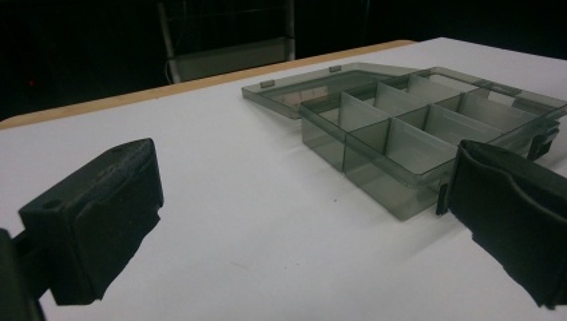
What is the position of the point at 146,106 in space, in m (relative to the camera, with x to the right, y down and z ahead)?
(-0.175, -0.069, 0.369)

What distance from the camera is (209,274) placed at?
0.167 m

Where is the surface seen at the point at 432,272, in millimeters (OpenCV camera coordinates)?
(85, 64, 165)

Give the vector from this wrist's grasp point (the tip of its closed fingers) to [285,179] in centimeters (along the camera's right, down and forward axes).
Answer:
(-0.3, 2.0, 13.2)

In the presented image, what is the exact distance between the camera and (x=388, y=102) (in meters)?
0.292

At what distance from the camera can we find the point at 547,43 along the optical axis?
0.807m

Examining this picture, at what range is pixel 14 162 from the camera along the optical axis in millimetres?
267

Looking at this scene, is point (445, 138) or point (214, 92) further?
point (214, 92)

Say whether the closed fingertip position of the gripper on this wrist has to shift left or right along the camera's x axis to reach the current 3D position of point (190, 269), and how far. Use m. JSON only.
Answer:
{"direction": "left", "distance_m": 0.059}

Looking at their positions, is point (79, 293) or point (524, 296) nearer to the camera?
point (79, 293)

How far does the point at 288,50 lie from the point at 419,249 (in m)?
1.012

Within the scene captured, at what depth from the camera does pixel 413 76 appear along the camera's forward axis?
0.314 m

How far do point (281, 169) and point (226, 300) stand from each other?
0.399 ft

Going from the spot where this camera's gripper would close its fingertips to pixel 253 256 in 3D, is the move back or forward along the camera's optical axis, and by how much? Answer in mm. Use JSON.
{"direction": "forward", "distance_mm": 70}

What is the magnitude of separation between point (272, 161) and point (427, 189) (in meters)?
0.128

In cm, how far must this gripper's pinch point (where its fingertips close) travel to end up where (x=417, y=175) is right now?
10.3

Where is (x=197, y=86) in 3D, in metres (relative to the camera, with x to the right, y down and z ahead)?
(-0.137, -0.118, 0.460)

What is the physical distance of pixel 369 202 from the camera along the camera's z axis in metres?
0.214

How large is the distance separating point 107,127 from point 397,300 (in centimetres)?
32.7

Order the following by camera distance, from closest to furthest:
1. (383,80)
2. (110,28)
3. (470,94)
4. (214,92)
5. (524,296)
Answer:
(524,296) → (470,94) → (383,80) → (214,92) → (110,28)

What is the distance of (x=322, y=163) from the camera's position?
0.841 feet

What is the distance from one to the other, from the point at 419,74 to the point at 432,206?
0.181m

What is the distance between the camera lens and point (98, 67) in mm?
1073

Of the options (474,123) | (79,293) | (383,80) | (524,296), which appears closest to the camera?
(79,293)

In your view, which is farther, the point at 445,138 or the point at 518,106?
the point at 518,106

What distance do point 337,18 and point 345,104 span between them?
3.462 ft

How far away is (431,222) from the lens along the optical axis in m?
0.196
